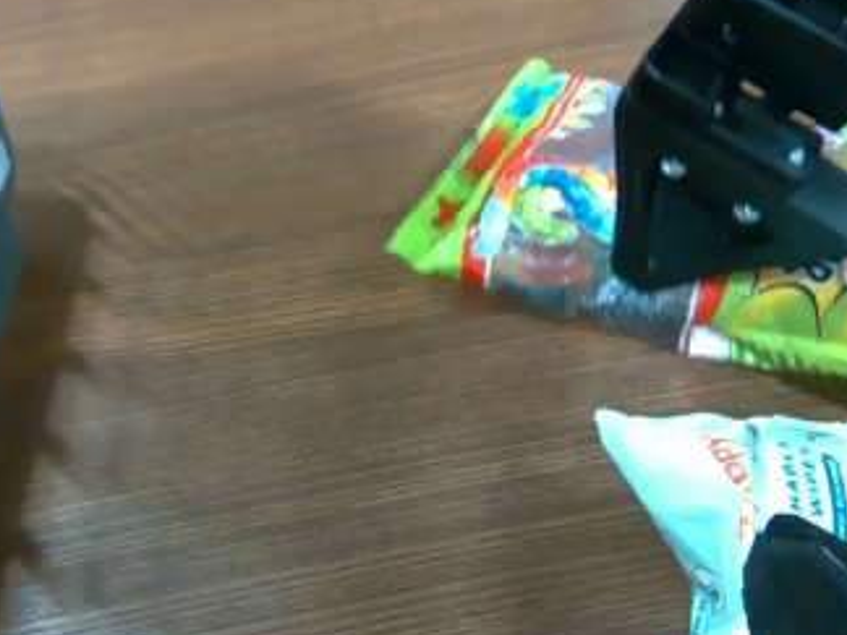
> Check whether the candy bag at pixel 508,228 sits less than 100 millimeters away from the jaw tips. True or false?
False
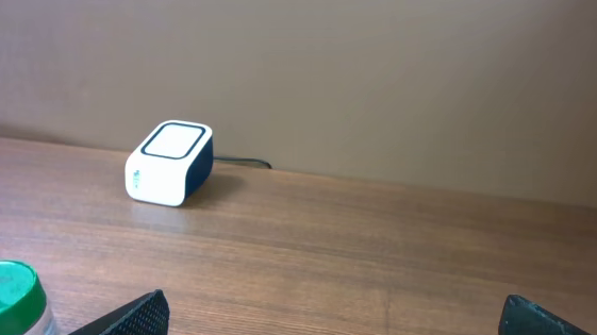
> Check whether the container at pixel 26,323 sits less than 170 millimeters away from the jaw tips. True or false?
False
